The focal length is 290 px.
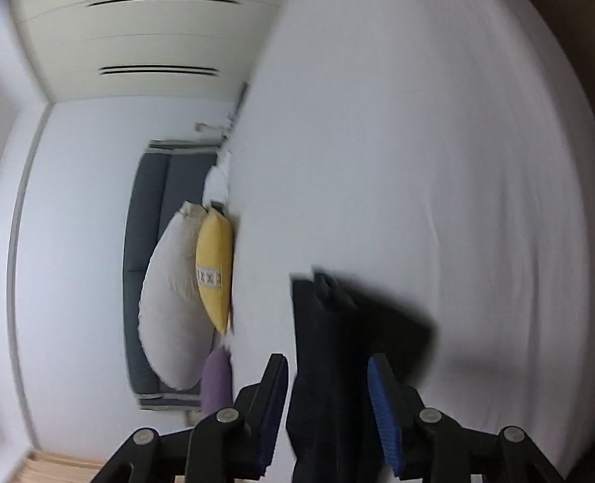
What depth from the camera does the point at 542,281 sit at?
0.094 m

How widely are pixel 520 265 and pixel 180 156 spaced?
2589 millimetres

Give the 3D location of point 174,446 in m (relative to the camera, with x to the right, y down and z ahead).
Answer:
(-0.037, 0.055, 0.062)

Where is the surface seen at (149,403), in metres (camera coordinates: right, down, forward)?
(-1.245, 1.230, 1.876)

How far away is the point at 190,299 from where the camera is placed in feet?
4.439

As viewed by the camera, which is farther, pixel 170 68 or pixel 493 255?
pixel 170 68

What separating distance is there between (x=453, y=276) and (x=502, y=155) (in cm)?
7.5

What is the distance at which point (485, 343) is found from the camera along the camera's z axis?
0.118 m

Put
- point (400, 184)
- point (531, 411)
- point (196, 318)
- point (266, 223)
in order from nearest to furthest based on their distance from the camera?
point (531, 411) < point (400, 184) < point (266, 223) < point (196, 318)

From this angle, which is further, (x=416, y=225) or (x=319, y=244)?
(x=319, y=244)

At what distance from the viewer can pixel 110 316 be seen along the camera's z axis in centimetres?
203.3

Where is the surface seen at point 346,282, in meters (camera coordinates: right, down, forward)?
(0.045, 0.037, 0.263)

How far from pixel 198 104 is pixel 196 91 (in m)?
0.143

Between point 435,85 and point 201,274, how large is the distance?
1.025 metres

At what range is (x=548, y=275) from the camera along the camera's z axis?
0.091 metres

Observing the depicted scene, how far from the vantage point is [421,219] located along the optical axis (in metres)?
0.179

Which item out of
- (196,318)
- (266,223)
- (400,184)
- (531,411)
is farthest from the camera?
(196,318)

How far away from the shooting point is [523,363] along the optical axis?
0.310 feet

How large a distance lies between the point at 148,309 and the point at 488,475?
1697 mm

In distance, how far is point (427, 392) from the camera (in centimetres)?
14.9

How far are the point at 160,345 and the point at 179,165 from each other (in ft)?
4.964

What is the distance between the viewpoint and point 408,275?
18.5cm

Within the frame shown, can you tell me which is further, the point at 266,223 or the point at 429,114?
the point at 266,223
